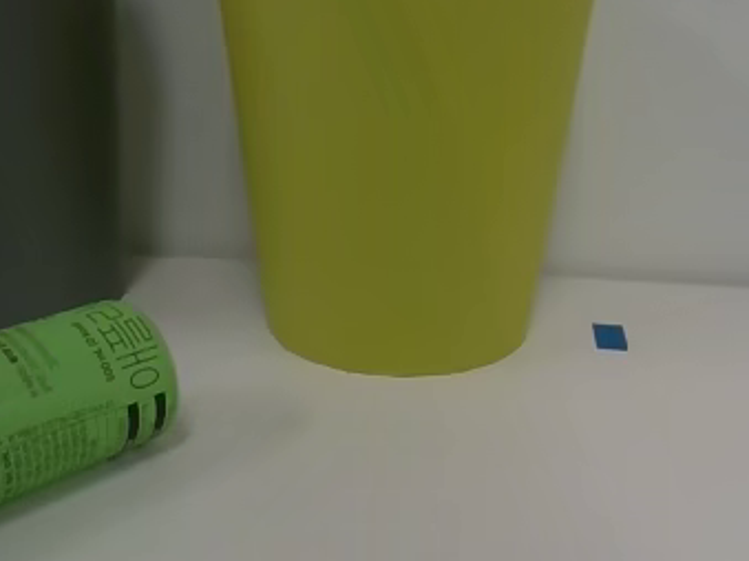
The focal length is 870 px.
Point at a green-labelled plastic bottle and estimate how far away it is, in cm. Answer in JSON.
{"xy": [34, 414], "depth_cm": 31.9}
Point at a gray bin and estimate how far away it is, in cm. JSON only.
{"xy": [9, 91], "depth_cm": 41.4}
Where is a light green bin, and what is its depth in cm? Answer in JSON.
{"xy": [403, 113], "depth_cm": 38.9}
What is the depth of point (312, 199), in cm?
42.1
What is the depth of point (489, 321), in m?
0.467
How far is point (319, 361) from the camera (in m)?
0.471
